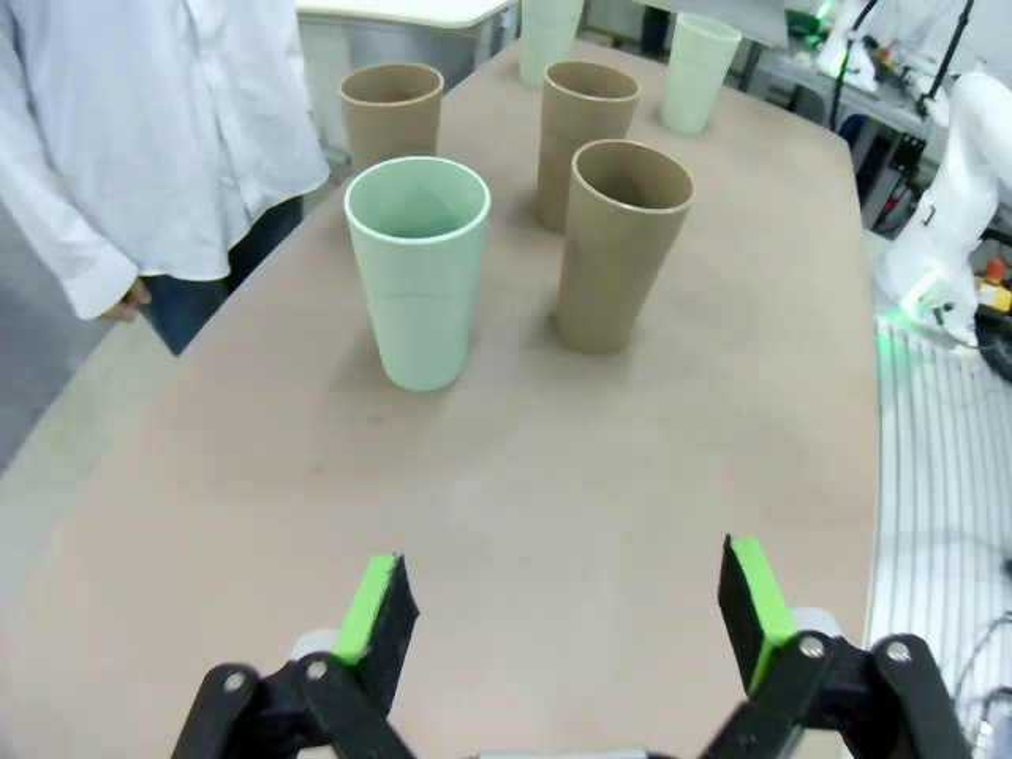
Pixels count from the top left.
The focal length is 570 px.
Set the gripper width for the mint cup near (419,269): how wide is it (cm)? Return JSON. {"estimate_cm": 7.7}
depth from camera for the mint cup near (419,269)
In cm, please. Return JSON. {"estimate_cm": 32.6}
